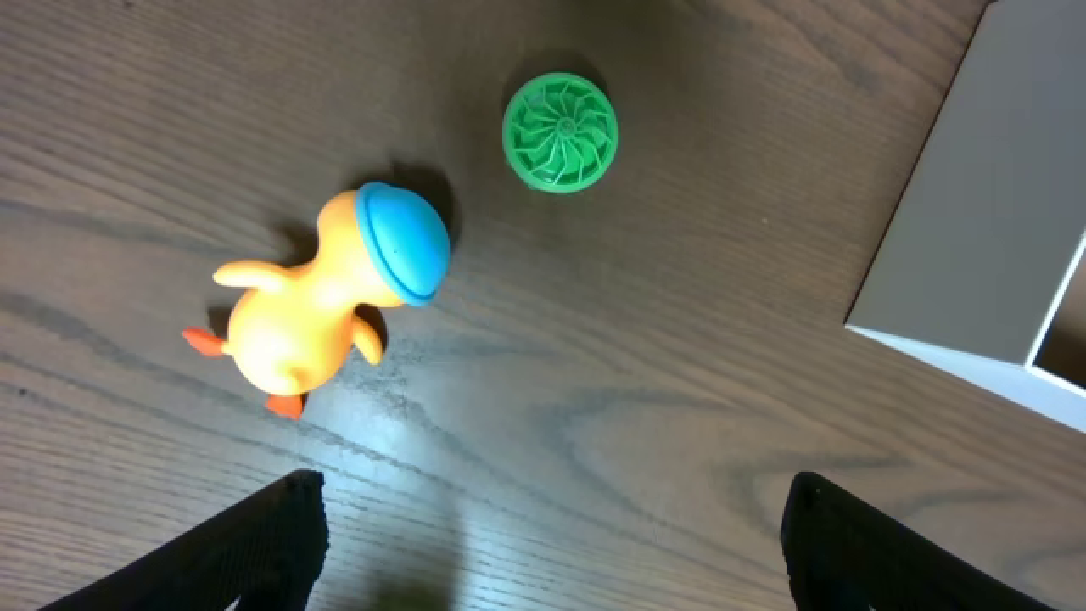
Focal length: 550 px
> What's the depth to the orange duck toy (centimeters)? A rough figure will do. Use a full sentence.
Looking through the camera, the orange duck toy is about 22 centimeters away.
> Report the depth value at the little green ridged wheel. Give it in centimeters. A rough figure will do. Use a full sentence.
From the lens, the little green ridged wheel is about 24 centimeters away.
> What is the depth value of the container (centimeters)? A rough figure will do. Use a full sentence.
Seen from the camera, the container lies at a depth of 21 centimeters.
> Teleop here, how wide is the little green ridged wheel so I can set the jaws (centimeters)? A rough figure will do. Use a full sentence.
A gripper closing on the little green ridged wheel needs an opening of about 5 centimeters.
